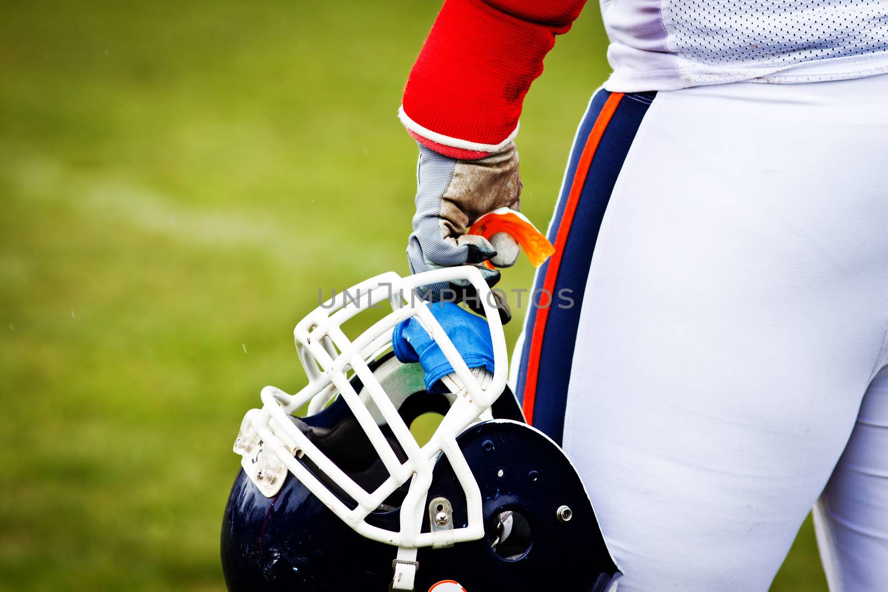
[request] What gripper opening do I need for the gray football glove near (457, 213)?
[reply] About 0.09 m
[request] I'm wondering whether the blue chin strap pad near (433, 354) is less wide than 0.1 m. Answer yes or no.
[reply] Yes
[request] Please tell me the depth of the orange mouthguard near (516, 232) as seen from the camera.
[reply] About 1.23 m
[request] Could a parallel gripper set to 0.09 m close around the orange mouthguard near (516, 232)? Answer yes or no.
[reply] Yes
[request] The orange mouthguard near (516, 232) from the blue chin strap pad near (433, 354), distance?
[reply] About 0.13 m
